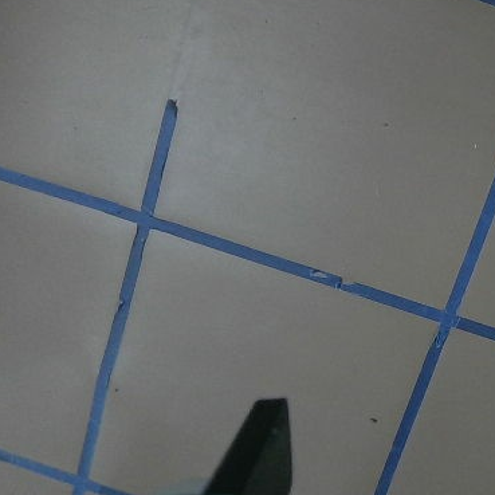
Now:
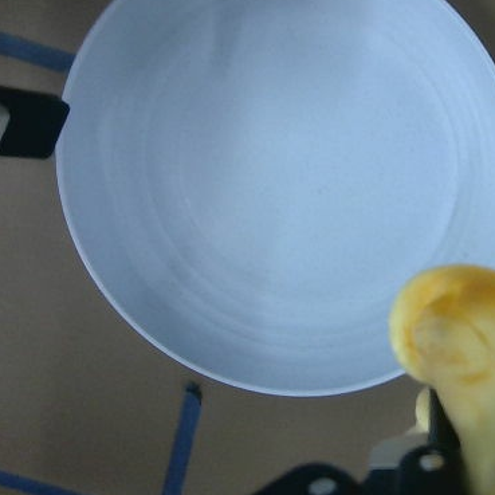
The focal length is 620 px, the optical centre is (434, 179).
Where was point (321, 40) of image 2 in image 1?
out of view
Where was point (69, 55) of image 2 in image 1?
out of view
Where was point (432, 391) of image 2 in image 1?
on the gripper
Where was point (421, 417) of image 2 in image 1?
moved
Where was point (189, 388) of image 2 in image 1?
[169, 104]
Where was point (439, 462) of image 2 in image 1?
on the gripper
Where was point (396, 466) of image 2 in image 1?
on the gripper
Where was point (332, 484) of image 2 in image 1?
on the gripper
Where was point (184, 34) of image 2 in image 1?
out of view
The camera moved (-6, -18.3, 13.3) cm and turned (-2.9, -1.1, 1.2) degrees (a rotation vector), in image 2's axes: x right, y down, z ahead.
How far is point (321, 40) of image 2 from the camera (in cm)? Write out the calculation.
Match in image 1: out of view, so can't triangulate
Estimated depth ≈ 27.0 cm
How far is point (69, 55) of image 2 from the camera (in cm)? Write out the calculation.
Match in image 1: out of view, so can't triangulate
Estimated depth ≈ 28.2 cm
